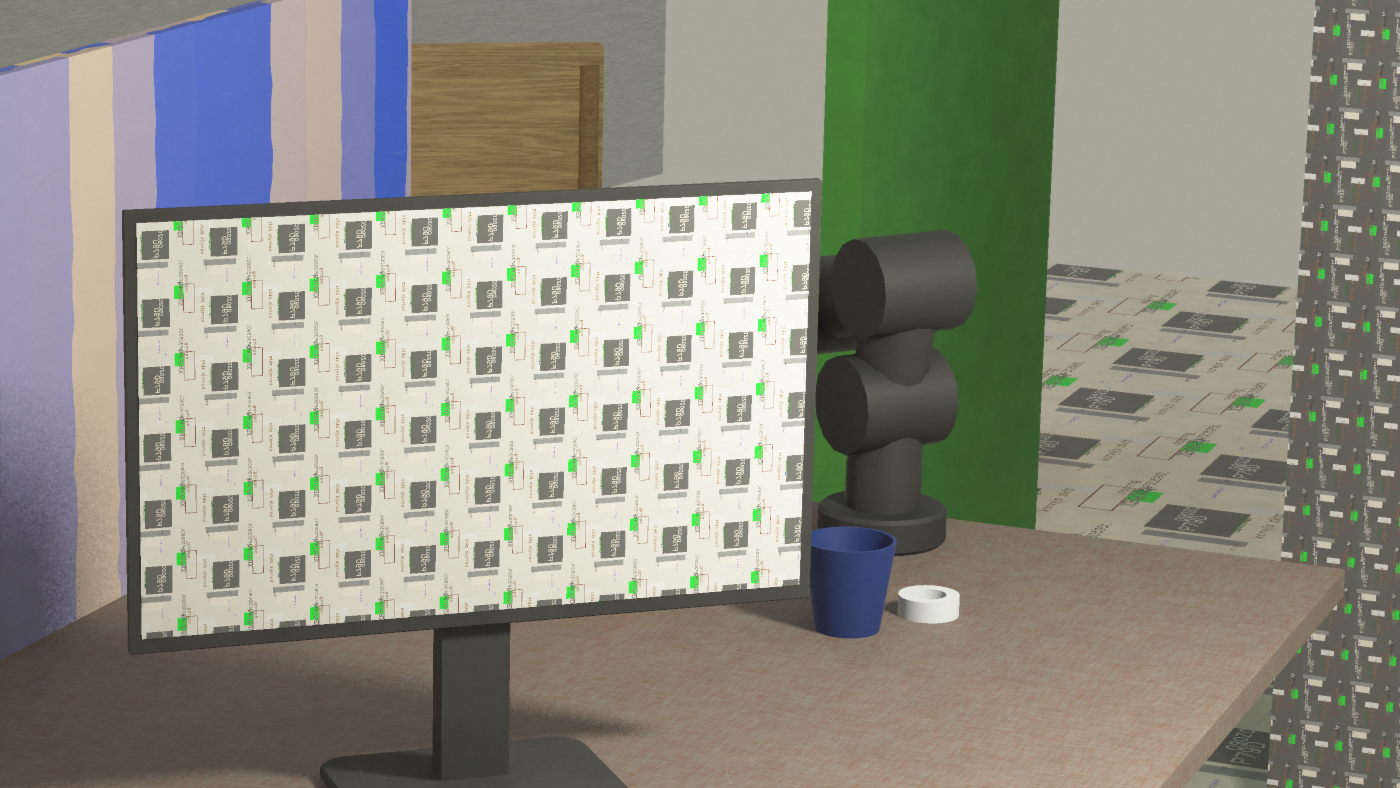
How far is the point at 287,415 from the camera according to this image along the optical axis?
2900 mm

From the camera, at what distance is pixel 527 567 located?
2996 millimetres

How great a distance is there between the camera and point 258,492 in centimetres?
290.7

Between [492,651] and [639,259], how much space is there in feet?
1.075

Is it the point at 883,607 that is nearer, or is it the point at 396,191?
the point at 883,607

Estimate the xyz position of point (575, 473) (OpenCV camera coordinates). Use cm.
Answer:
(-9.6, 6.1, 299.1)

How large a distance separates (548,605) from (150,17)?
4623mm

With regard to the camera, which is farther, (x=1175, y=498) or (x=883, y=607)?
(x=1175, y=498)

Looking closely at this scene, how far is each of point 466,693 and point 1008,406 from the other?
2.391 meters

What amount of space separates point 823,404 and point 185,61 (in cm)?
69.4

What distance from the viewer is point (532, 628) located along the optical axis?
344.7 cm

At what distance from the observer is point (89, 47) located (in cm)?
337.6

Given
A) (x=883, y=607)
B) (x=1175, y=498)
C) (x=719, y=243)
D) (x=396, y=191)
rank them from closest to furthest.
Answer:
(x=719, y=243) < (x=883, y=607) < (x=396, y=191) < (x=1175, y=498)

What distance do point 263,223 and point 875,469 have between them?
0.991m

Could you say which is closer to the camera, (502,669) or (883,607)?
(502,669)

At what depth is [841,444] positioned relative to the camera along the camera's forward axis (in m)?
3.698

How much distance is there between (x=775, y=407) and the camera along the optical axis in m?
3.035

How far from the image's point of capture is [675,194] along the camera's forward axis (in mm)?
2965

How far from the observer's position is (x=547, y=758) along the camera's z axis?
10.111ft

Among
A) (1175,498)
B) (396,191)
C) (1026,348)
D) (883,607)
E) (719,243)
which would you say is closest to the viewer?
(719,243)

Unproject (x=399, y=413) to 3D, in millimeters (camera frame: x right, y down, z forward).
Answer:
(-227, 15, 2930)

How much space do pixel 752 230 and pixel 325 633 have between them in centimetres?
45.1

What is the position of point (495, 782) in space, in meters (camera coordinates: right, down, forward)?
(-0.160, 0.303, 3.025)
